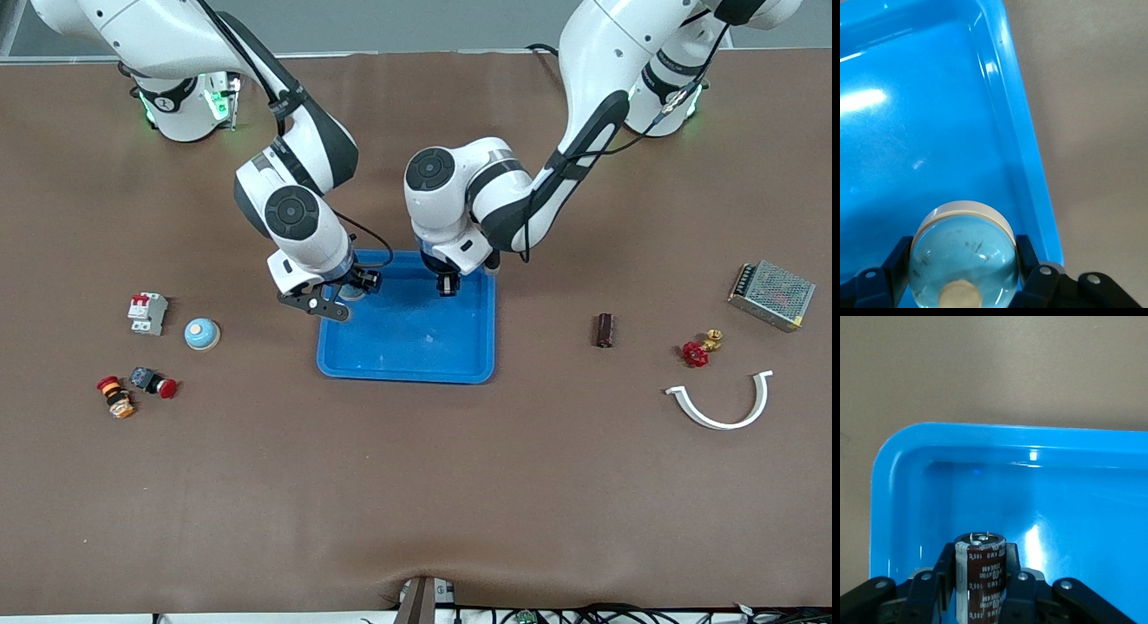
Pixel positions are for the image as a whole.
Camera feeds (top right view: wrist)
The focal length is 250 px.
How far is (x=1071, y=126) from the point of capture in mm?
212

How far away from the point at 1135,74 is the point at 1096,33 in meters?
0.046

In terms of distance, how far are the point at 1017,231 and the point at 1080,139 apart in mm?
100

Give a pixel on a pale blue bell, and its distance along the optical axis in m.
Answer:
[964, 259], 0.113 m

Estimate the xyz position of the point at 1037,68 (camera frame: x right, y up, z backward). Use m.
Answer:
(0.035, 0.068, -0.199)

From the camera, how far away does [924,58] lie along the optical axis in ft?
0.616

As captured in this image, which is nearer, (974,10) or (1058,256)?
(974,10)

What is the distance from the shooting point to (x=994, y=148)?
0.209m

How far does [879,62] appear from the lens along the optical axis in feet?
0.617

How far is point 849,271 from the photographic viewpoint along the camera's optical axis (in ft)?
0.782

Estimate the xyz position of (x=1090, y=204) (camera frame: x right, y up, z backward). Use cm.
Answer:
(8.9, -4.6, -23.2)

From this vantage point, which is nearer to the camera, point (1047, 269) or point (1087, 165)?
point (1047, 269)

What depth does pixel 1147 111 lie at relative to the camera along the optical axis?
0.211 metres

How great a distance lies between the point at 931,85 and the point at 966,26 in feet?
0.166

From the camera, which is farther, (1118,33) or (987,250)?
(1118,33)

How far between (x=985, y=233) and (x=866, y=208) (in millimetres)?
151

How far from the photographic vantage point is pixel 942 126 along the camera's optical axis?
20.2 centimetres

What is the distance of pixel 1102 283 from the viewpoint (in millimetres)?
102
